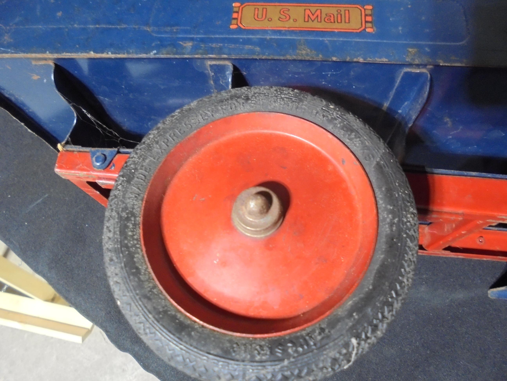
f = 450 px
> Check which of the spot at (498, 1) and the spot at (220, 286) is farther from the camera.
Probably the spot at (498, 1).
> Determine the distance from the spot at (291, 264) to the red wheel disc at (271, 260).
About 0.7 centimetres.
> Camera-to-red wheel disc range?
14.3 centimetres from the camera.
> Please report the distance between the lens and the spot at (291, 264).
14.3 centimetres, roughly.
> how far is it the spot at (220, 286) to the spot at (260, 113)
Best guess: 6.0 centimetres.
